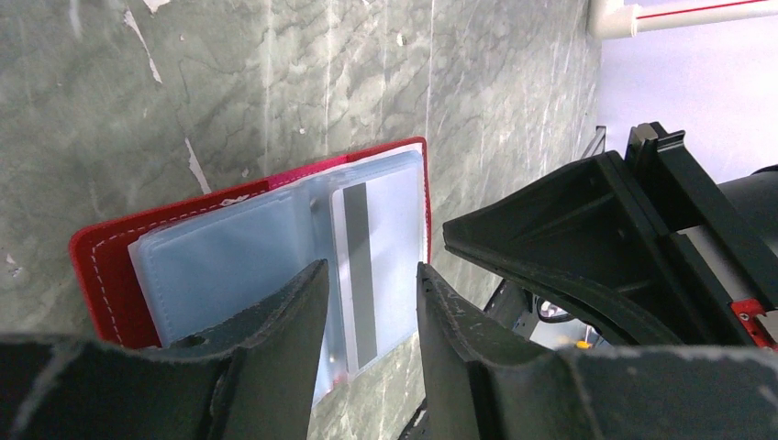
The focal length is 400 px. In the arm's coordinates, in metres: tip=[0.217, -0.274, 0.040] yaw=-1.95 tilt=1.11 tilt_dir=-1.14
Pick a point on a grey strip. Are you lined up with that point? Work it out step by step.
Grey strip: pixel (355, 194)
Going straight down, the gripper lands at: (340, 261)
Error right in the picture ≈ 0.008 m
Error up in the picture ≈ 0.026 m
Picture right, in the arm's axes = (cos(yaw), sin(yaw)) = (cos(-1.95), sin(-1.95)) = (-0.370, -0.929)
Picture up, in the arm's axes = (-sin(yaw), cos(yaw)) = (0.929, -0.370)
Move = error right · picture right + error up · picture up = 0.008 · (-0.370, -0.929) + 0.026 · (0.929, -0.370) = (0.021, -0.017) m
New position = tip + move = (0.217, -0.274) + (0.021, -0.017) = (0.238, -0.291) m
Length of the move = √(0.021² + (-0.017)²) = 0.027 m
Lined up (within 0.02 m)? 0.027 ≥ 0.02, so no
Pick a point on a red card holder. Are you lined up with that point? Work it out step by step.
Red card holder: pixel (115, 300)
Going straight down, the gripper lands at: (340, 261)
Error right in the picture ≈ -0.076 m
Error up in the picture ≈ 0.005 m (measured parallel to the ground, though from here the point appears below the landing spot)
Picture right, in the arm's axes = (cos(yaw), sin(yaw)) = (cos(-1.95), sin(-1.95)) = (-0.370, -0.929)
Picture up, in the arm's axes = (-sin(yaw), cos(yaw)) = (0.929, -0.370)
Move = error right · picture right + error up · picture up = -0.076 · (-0.370, -0.929) + 0.005 · (0.929, -0.370) = (0.033, 0.069) m
New position = tip + move = (0.217, -0.274) + (0.033, 0.069) = (0.250, -0.205) m
Length of the move = √(0.033² + 0.069²) = 0.076 m
Lined up (within 0.02 m)? 0.076 ≥ 0.02, so no
